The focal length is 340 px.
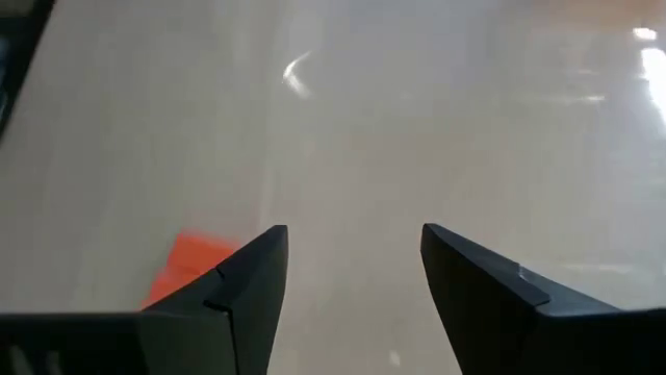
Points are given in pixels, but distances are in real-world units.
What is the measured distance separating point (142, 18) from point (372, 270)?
33.0 cm

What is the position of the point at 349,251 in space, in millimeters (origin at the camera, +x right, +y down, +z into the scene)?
(14, 52, 266)

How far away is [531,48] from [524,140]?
10.4 centimetres

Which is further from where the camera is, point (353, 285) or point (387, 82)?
point (387, 82)

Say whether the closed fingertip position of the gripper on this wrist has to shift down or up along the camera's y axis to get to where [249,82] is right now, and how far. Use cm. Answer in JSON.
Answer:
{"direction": "up", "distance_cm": 11.3}

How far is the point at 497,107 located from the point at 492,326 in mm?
288

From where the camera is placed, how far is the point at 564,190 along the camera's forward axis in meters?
0.286

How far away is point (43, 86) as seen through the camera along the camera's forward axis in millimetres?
308

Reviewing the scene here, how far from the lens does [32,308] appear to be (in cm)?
24.7

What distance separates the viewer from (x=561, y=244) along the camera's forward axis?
0.890ft

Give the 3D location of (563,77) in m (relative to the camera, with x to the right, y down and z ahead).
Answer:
(0.225, -0.103, 0.322)

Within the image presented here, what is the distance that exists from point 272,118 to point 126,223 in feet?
0.483

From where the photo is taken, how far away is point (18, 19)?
1.093 feet

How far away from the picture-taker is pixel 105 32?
329 millimetres

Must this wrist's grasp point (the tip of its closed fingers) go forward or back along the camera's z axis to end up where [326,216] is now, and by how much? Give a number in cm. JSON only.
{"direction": "forward", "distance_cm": 16.5}

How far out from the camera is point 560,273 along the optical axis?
0.865 ft

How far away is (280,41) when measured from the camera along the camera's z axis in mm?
330

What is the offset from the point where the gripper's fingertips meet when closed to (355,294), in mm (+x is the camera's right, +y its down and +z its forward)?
(8, 64, 146)

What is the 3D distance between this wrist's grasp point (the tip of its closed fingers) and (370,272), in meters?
0.161

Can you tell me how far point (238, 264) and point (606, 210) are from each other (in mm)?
325

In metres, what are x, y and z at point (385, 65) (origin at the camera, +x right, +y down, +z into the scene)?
(0.052, -0.114, 0.323)

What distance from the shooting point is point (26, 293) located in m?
0.251

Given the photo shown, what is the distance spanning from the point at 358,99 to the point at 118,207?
224 mm

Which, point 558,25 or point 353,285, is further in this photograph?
point 558,25

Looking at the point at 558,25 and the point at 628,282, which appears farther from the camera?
the point at 558,25
